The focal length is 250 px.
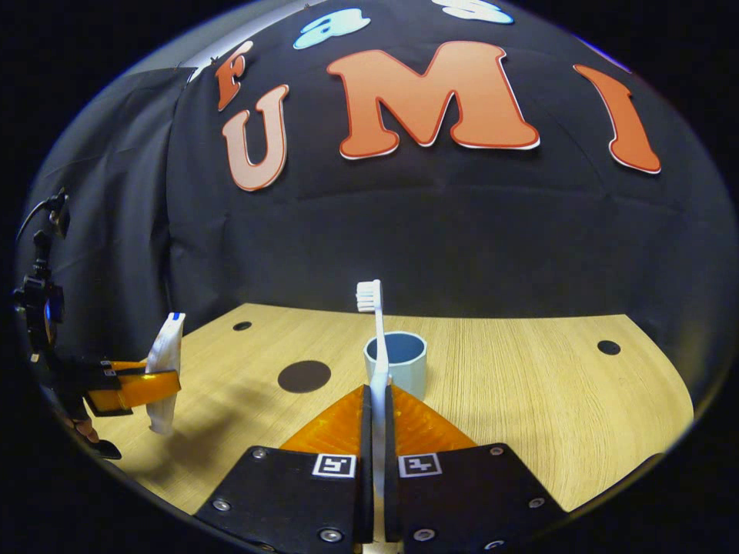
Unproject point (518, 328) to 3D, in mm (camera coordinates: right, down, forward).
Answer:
(307, 120, 431)

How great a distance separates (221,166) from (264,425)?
73.9 centimetres

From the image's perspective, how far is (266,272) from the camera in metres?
0.670

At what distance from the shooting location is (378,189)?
43.7cm

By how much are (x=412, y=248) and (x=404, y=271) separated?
62 mm

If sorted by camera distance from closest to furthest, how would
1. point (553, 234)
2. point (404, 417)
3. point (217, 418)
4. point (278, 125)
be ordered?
point (404, 417)
point (217, 418)
point (553, 234)
point (278, 125)

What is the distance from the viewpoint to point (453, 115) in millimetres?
310

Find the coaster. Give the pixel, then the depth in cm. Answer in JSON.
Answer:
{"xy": [304, 376], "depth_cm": 38.4}

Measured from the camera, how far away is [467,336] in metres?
0.446

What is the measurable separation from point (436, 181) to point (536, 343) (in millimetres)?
388

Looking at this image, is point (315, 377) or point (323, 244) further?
point (323, 244)

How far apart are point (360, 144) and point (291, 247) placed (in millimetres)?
325

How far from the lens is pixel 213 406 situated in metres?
0.293

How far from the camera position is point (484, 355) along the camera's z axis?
0.378 m

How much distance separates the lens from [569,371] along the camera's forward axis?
27.3cm

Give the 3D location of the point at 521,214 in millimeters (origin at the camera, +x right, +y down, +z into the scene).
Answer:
(264, -126, 358)

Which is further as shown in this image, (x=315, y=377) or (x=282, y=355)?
(x=282, y=355)

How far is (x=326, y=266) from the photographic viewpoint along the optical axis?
1.888 ft

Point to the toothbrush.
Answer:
[382,362]
